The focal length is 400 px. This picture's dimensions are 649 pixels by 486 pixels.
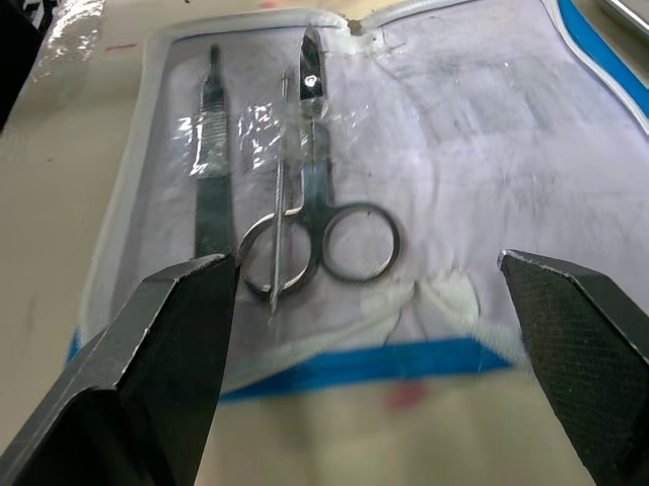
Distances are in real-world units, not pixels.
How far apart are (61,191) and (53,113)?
0.168ft

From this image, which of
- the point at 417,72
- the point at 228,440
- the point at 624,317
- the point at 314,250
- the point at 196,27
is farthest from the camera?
the point at 196,27

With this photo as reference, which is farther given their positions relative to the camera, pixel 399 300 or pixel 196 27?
pixel 196 27

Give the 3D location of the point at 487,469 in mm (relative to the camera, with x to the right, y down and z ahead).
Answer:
(33, 47, 81)

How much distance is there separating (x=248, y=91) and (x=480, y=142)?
3.35 inches

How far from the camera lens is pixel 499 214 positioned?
11.0 centimetres

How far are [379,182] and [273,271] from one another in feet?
0.137

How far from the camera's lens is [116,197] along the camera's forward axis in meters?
0.128

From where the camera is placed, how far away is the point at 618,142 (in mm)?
121

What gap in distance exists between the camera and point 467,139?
12.6 cm

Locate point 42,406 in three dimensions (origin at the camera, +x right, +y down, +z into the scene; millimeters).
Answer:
(-37, 22, 51)

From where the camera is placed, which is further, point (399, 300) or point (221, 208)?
point (221, 208)

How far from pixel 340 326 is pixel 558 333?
4.7 centimetres

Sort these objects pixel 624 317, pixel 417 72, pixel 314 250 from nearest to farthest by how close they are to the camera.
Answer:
pixel 624 317
pixel 314 250
pixel 417 72

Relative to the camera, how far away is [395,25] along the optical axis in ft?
0.558

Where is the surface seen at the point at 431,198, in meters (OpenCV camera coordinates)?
(0.030, -0.012, 0.115)

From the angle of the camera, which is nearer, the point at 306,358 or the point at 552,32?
the point at 306,358

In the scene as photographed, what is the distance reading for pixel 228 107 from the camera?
0.145 m

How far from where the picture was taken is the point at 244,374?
0.095m

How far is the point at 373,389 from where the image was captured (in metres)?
0.092

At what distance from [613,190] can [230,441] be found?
12.0cm

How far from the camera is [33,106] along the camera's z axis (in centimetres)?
16.6

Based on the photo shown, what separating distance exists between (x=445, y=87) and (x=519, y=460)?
0.384ft
